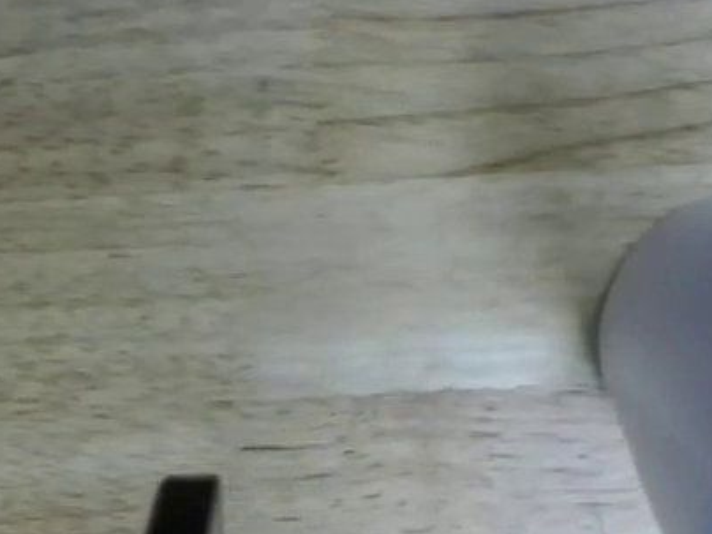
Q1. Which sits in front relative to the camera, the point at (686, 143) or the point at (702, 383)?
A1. The point at (702, 383)

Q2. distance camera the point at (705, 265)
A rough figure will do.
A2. 24 cm

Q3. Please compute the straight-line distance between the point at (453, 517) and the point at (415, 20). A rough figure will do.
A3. 12 cm

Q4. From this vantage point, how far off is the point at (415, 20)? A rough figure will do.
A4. 29 cm

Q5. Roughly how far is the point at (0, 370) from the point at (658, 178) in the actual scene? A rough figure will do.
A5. 16 cm

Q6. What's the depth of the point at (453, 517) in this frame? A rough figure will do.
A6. 31 cm

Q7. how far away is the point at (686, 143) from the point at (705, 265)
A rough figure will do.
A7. 6 cm

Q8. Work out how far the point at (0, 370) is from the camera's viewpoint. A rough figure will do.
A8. 31 cm

